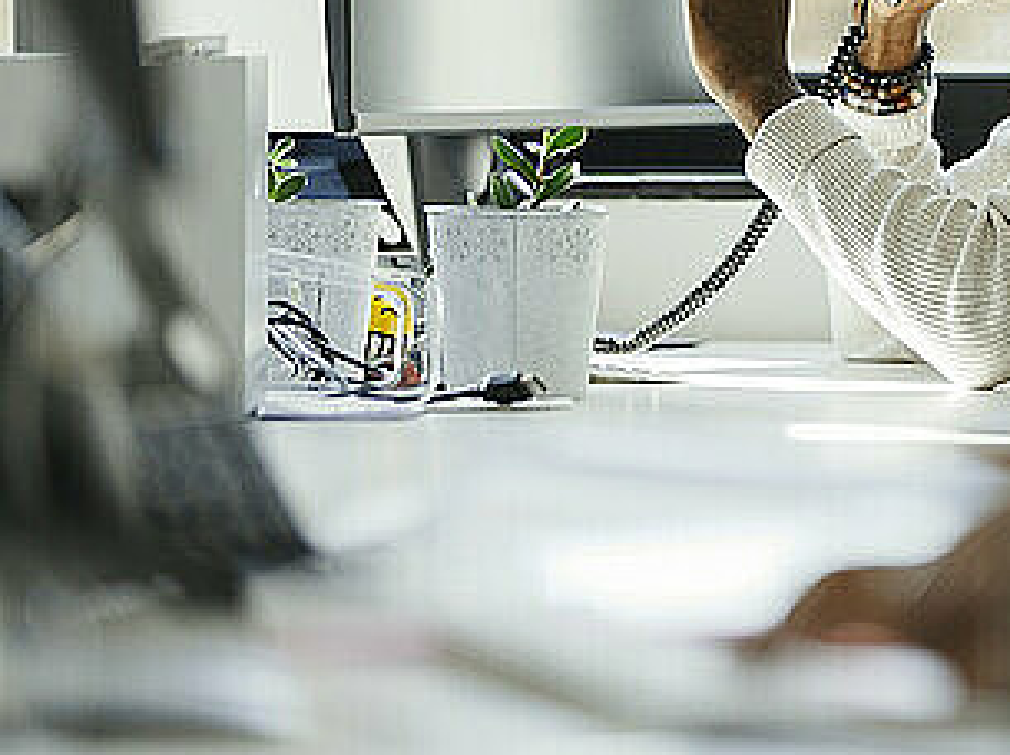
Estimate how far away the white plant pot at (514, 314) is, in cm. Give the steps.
Opposite edges: (554, 204), (553, 398)
Physical size ~ 13.3 cm
Size in pixels = sqrt((554 - 553)**2 + (398 - 204)**2) = 194 px
Focal length ~ 6870 px
Depth = focal length * physical size / size in pixels = 6870 * 13.3 / 194 = 471.0 cm
